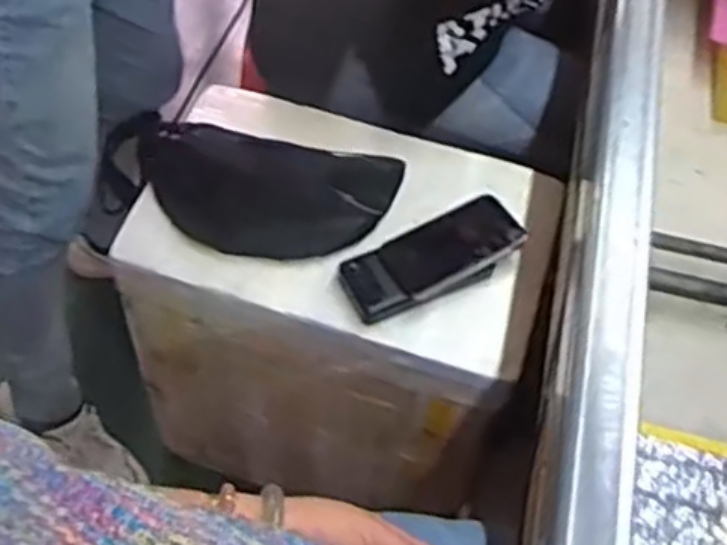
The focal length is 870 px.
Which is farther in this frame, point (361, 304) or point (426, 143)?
point (426, 143)

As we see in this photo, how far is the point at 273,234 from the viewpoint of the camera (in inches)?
36.10

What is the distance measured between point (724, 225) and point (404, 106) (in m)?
0.41

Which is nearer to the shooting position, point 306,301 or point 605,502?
point 605,502

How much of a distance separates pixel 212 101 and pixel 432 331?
392 millimetres

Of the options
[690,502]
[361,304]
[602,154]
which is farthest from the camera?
[361,304]

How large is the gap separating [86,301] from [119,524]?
1254 millimetres

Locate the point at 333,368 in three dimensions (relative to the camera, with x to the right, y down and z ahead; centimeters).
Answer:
(-3.4, 10.6, 97.3)

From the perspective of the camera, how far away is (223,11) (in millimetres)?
2080

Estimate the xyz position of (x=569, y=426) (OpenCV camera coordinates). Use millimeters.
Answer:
(146, 110, 628)

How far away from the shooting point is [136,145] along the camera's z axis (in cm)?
102.1

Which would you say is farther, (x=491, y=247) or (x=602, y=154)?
(x=491, y=247)

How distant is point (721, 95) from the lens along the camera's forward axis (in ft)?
3.08

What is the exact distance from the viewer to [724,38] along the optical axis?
0.97m

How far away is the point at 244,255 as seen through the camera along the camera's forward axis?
0.92m

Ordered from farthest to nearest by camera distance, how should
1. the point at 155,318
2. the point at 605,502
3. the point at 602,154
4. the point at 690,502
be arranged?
the point at 155,318 > the point at 602,154 > the point at 690,502 > the point at 605,502

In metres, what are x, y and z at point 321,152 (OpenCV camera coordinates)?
(-0.046, -0.130, 0.945)

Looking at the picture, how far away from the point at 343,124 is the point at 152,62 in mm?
281

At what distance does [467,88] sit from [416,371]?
1.213ft

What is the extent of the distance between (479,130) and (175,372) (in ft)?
1.60

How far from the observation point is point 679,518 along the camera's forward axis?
68.6cm

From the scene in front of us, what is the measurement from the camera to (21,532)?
0.26 metres

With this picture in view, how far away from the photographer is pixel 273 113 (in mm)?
1047
